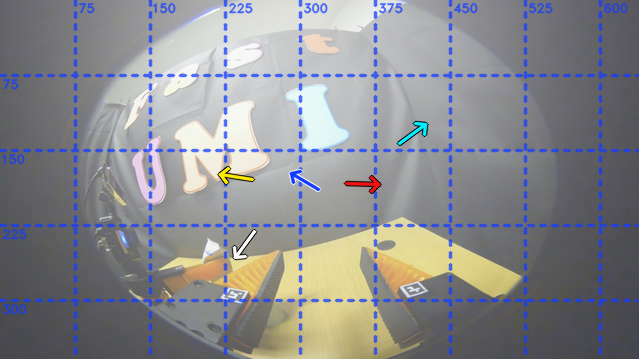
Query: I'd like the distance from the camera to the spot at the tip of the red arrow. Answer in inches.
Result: 21.3
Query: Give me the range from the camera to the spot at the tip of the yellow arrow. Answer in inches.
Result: 19.0
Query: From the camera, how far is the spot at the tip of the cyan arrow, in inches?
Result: 19.9
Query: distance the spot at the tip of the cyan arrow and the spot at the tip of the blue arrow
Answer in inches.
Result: 22.5
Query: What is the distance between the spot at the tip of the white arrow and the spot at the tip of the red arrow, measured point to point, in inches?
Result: 24.8
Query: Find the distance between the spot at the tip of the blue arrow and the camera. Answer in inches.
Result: 20.0
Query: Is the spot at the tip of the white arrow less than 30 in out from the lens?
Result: Yes
